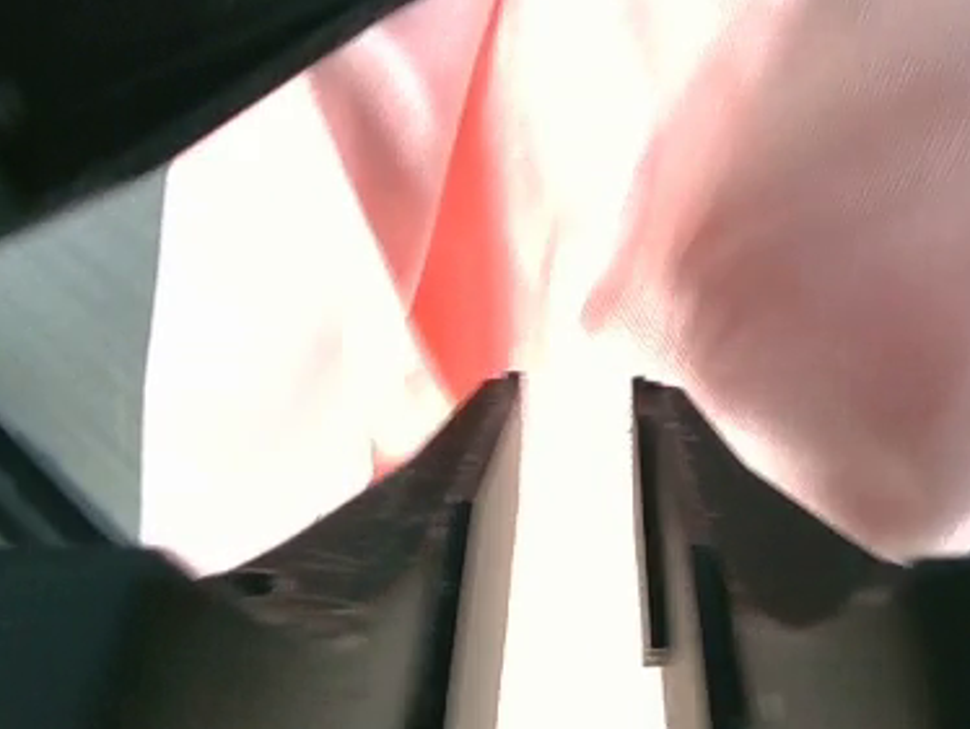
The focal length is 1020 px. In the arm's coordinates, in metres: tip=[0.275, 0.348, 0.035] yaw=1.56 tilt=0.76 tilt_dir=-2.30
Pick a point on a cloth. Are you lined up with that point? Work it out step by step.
Cloth: pixel (864, 131)
Spot straight below the gripper: (628, 371)
Error right in the picture ≈ 0.034 m
Error up in the picture ≈ 0.043 m
Picture right, in the arm's axes = (cos(yaw), sin(yaw)) = (cos(1.56), sin(1.56)) = (0.011, 1.000)
Picture up, in the arm's axes = (-sin(yaw), cos(yaw)) = (-1.000, 0.011)
Move = error right · picture right + error up · picture up = 0.034 · (0.011, 1.000) + 0.043 · (-1.000, 0.011) = (-0.043, 0.034) m
Goal = tip + move = (0.275, 0.348) + (-0.043, 0.034) = (0.232, 0.382) m
Distance to move = √((-0.043)² + 0.034²) = 0.055 m
Lined up (within 0.02 m)? 0.055 ≥ 0.02, so no
